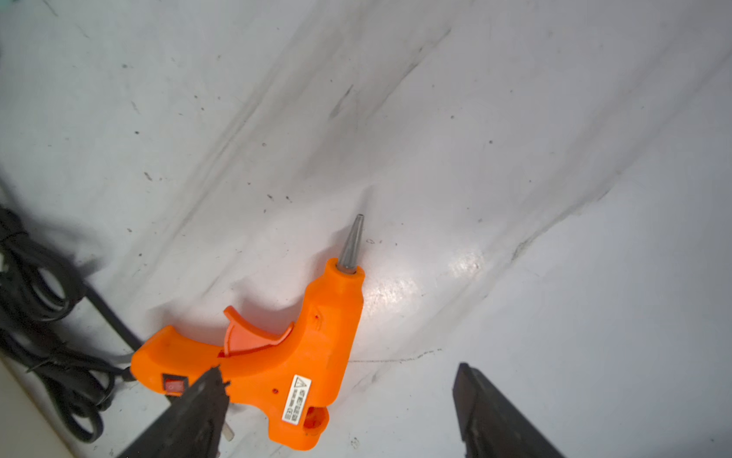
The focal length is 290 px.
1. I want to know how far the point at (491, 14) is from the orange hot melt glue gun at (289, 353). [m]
0.163
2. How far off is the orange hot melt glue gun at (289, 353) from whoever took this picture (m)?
0.135
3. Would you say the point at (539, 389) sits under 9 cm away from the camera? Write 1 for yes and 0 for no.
0
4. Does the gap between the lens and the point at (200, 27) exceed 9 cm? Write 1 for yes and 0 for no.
1
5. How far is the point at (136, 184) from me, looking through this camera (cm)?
14.3
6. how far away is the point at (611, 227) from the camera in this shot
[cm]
14.4
